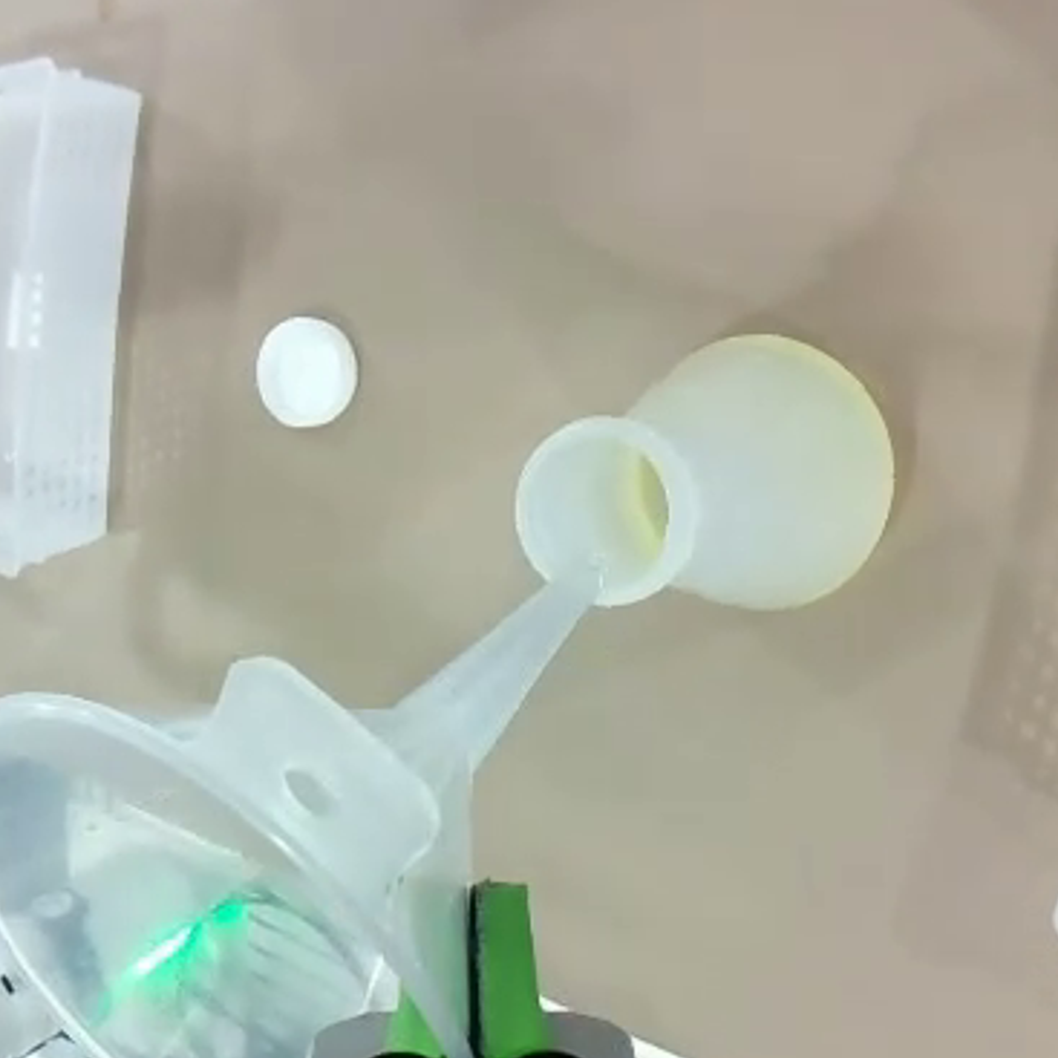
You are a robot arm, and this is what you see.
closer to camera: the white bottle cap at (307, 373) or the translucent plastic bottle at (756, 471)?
The translucent plastic bottle, I think.

